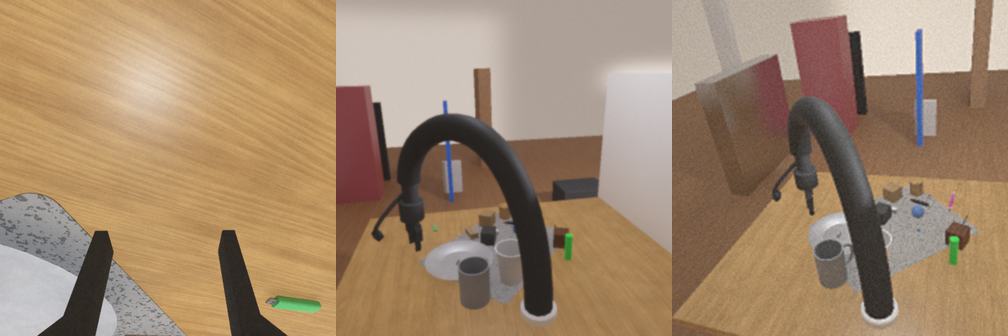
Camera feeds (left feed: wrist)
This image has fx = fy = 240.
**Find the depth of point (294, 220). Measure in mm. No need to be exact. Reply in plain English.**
The z-distance from the camera to point (294, 220) is 137 millimetres.

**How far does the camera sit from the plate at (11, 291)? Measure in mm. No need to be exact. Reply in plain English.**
The plate at (11, 291) sits 181 millimetres from the camera.

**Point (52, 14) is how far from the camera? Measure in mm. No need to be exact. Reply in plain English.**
In this image, the depth of point (52, 14) is roughly 77 millimetres.

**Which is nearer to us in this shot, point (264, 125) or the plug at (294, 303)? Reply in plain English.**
Between point (264, 125) and the plug at (294, 303), the one that comes first in depth is point (264, 125).

